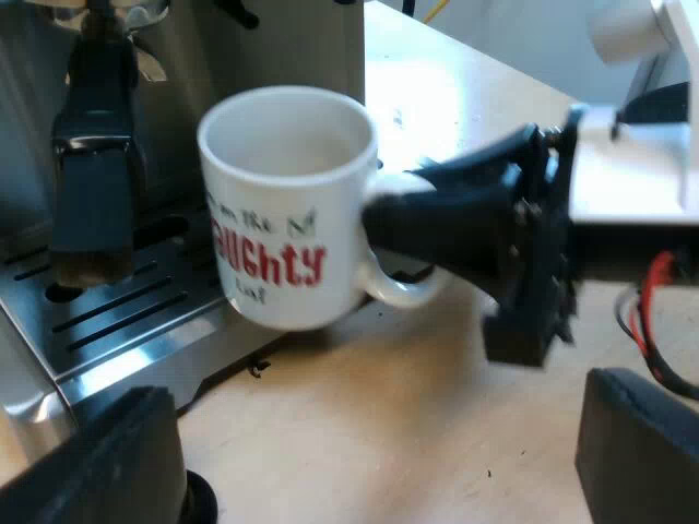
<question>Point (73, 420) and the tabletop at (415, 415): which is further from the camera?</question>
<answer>the tabletop at (415, 415)</answer>
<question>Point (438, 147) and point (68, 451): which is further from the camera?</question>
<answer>point (438, 147)</answer>
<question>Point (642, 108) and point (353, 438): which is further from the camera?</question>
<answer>point (642, 108)</answer>
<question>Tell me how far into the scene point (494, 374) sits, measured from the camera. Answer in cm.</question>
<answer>about 41.1 cm</answer>
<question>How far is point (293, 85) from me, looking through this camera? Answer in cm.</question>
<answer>about 45.6 cm</answer>
